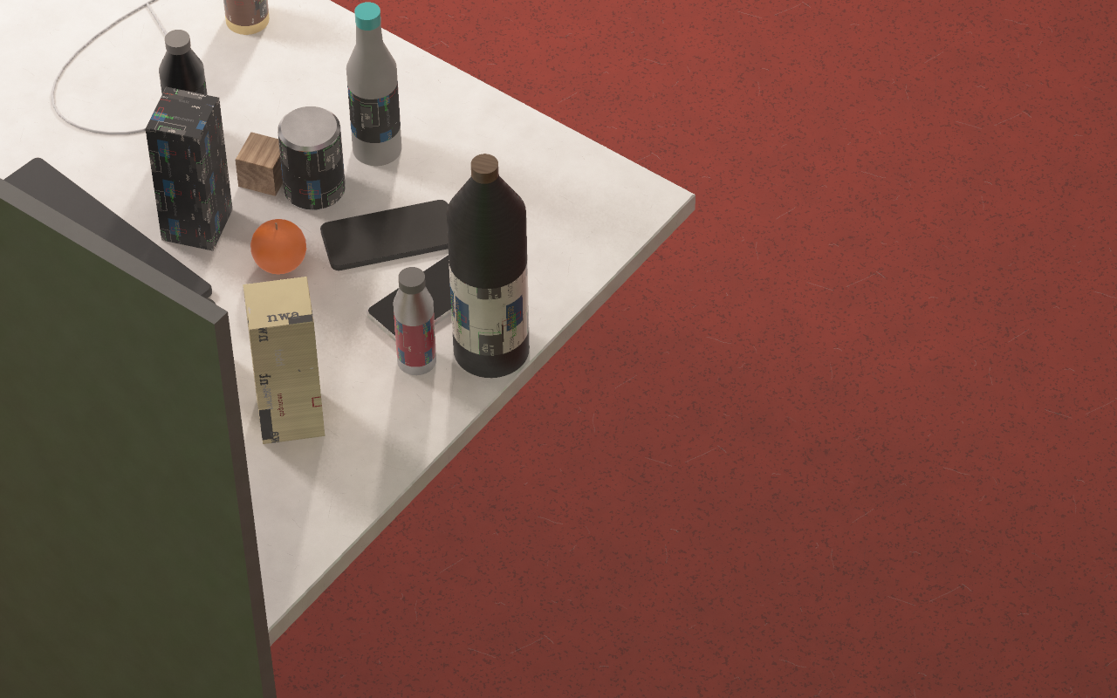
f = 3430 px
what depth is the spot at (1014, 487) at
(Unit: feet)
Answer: 15.0 ft
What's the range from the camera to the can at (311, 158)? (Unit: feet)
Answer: 13.2 ft
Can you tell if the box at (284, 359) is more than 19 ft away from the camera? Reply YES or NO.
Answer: NO
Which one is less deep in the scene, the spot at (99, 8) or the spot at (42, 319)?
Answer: The spot at (42, 319)
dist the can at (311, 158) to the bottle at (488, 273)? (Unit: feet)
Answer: 1.1 ft
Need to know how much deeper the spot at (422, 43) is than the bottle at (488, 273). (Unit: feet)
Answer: 4.4 ft
